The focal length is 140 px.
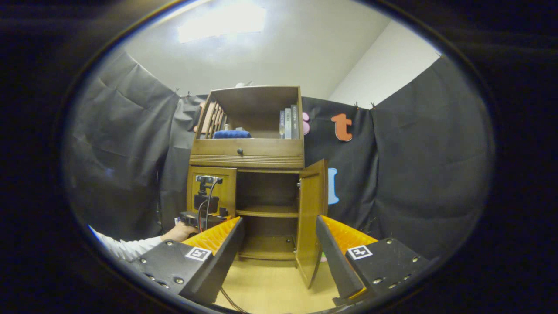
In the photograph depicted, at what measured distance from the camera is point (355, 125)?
43.65 inches

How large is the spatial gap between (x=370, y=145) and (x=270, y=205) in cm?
98.7

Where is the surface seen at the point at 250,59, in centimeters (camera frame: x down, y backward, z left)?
(-185.3, -166.7, 48.8)

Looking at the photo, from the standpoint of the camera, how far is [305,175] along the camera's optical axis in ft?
1.628

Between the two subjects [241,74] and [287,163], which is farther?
[241,74]

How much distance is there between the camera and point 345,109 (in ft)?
3.782

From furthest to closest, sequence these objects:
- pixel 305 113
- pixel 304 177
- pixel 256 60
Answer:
pixel 256 60 > pixel 305 113 > pixel 304 177

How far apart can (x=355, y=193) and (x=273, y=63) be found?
2.397 meters

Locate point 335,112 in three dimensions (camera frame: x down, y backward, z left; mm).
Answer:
(-498, -1133, -502)

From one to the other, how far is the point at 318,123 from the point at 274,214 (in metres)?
0.869

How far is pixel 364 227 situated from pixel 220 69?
10.026 feet

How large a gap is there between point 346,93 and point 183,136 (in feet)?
7.668

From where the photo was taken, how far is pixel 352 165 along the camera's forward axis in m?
0.993

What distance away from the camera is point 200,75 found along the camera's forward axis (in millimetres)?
1725

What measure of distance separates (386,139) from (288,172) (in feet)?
3.114

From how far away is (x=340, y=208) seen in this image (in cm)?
91.4

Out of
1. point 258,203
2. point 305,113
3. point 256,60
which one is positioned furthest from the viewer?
point 256,60

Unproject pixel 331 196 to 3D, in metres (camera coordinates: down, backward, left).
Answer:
(0.296, -0.932, -0.373)

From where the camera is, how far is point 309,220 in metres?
0.414

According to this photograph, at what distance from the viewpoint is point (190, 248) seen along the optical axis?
0.217 ft

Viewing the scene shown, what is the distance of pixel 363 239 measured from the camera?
8.7 cm

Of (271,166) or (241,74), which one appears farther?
(241,74)
